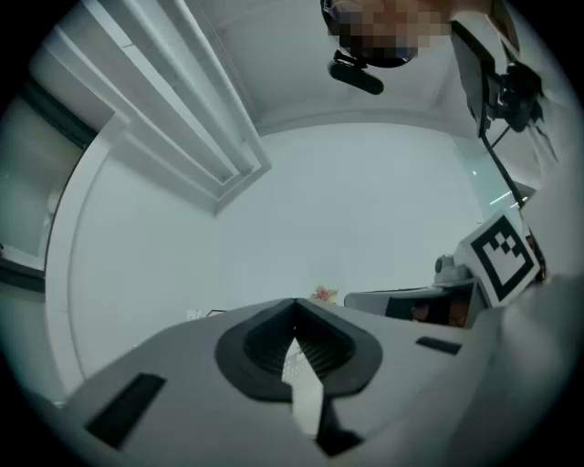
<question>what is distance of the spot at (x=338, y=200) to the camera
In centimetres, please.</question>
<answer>92.3 cm</answer>
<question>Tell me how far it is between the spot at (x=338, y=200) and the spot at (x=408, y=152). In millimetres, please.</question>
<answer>827 mm</answer>
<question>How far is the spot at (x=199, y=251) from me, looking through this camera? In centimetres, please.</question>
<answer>96.4 cm</answer>
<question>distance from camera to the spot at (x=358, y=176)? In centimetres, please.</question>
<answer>93.8 cm</answer>
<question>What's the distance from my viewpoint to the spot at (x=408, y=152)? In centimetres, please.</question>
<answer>89.1 cm</answer>
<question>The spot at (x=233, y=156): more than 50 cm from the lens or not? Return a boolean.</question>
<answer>true</answer>
